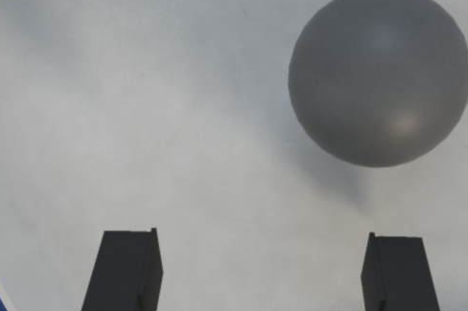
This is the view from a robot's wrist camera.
closer_to_gripper the tray located at <233, 188> or the ball located at <380, 77> = tray
L/R offset from the gripper to the spot at <75, 94> (cm) = left: 6.0
approach-axis distance from fingertips to the spot at <75, 94> (cm) = 5.4
the spot at <141, 117> distance from lens (cm) = 18.0
